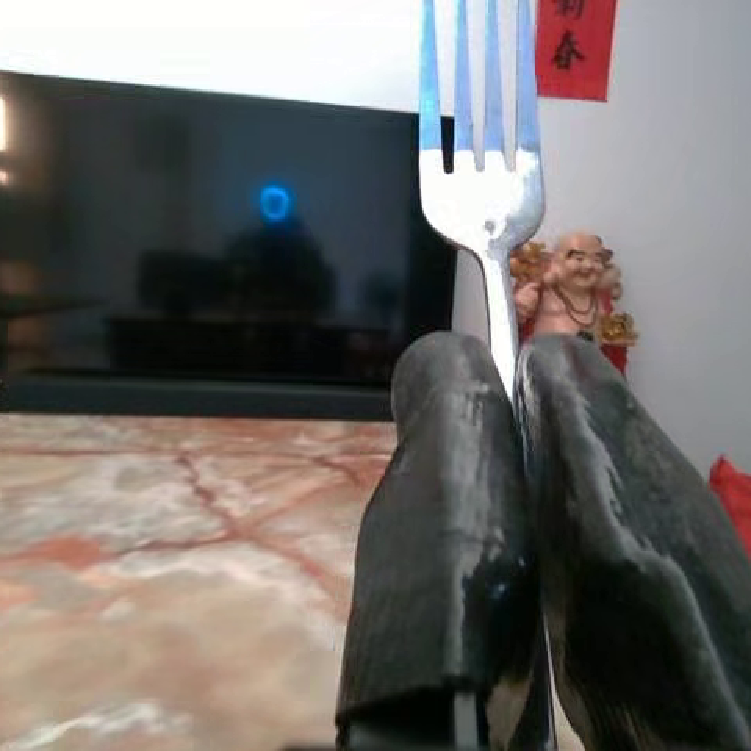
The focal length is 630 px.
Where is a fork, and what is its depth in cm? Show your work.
Position in the image: (484, 207)
Edges: (423, 201), (543, 201)
Size in pixels = 543 - 423 = 120 px
Actual size ~ 2.3 cm
Depth = focal length * actual size / size in pixels = 630 * 2.3 / 120 = 12.1 cm
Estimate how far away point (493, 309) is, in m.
0.105
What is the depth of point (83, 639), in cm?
35.1
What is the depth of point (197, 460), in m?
0.663
